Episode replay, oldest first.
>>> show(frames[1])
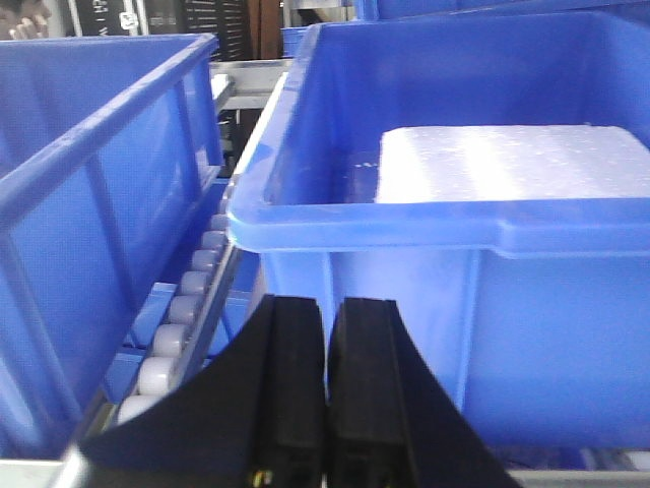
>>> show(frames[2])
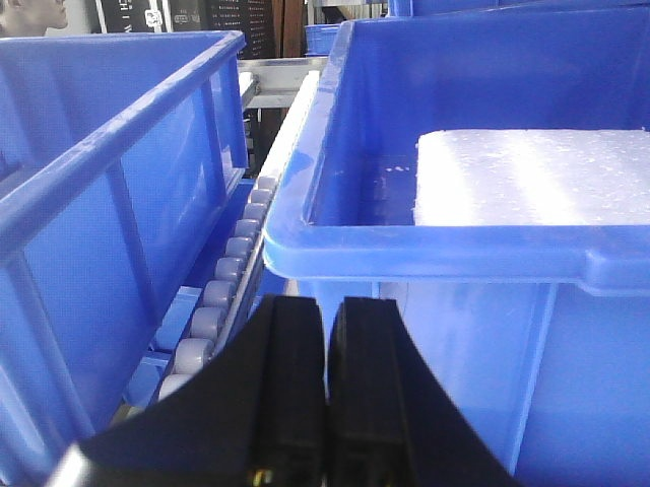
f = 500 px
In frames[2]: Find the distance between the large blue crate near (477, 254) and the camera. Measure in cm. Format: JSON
{"answer_cm": 17.8}
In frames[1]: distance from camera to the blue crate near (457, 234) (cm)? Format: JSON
{"answer_cm": 21.1}
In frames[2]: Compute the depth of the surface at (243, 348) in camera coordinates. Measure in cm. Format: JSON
{"answer_cm": 9.2}
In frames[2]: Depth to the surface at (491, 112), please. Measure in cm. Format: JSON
{"answer_cm": 60.8}
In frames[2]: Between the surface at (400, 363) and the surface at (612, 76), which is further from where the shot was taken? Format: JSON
{"answer": "surface at (612, 76)"}
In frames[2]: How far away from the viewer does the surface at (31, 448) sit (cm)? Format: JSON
{"answer_cm": 26.4}
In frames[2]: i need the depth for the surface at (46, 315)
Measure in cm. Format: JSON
{"answer_cm": 24.8}
